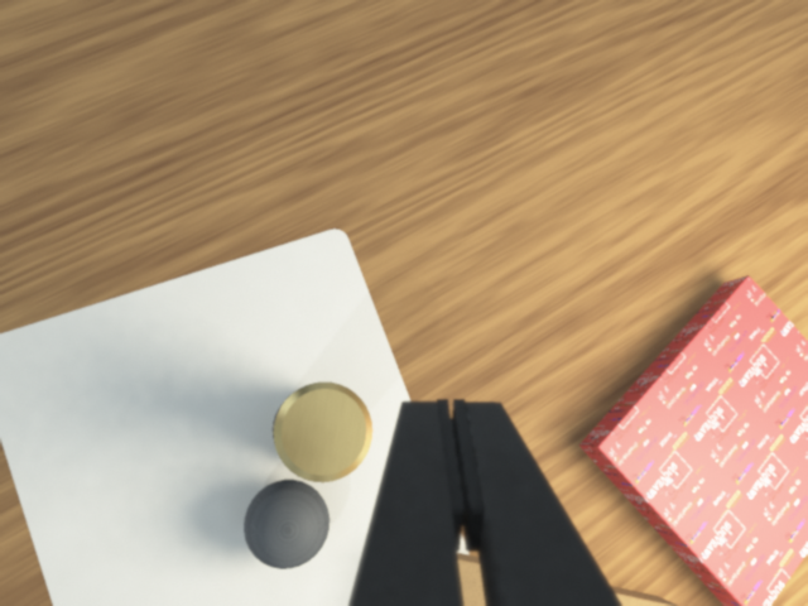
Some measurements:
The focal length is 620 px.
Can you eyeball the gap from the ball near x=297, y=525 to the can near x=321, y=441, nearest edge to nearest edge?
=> Approx. 0.9 centimetres.
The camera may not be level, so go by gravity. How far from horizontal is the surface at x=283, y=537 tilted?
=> Approx. 10°.
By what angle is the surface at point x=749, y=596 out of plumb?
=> Approx. 90°.
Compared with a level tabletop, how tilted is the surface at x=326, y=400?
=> Approx. 0°.
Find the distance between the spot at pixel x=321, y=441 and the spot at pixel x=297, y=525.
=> Approx. 9.5 centimetres.
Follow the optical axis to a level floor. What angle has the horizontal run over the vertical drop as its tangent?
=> Approx. 16°.
